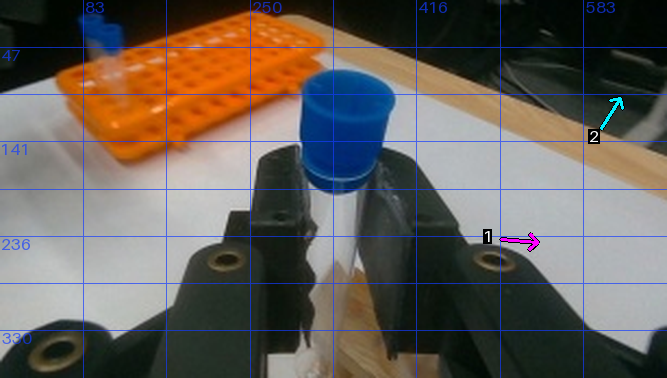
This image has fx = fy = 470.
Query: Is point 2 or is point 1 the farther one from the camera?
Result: point 2
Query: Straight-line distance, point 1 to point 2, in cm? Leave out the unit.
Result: 170.6
